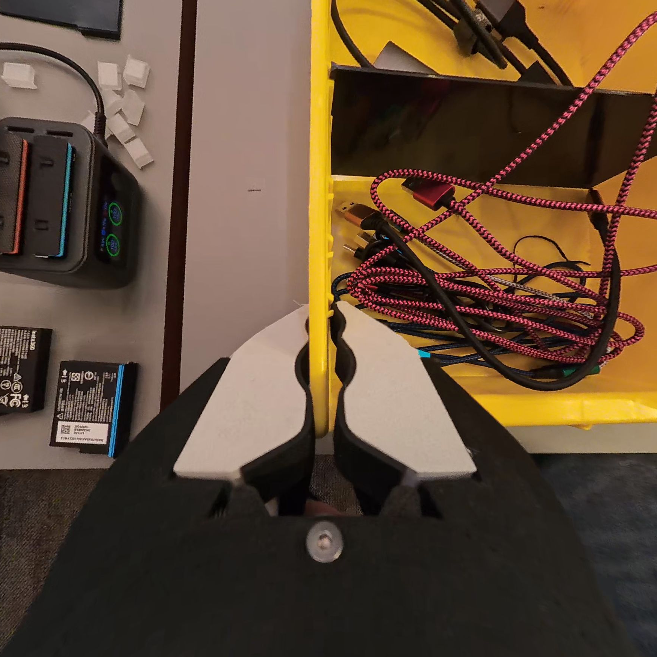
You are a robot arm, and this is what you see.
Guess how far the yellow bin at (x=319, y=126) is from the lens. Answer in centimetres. 10.5 cm.
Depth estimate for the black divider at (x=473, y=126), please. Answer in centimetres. 15.2 cm.
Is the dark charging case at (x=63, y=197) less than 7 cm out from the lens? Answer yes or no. No.
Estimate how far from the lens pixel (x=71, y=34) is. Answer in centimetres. 19.8 cm.
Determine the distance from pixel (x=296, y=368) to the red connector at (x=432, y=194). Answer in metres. 0.128 m.
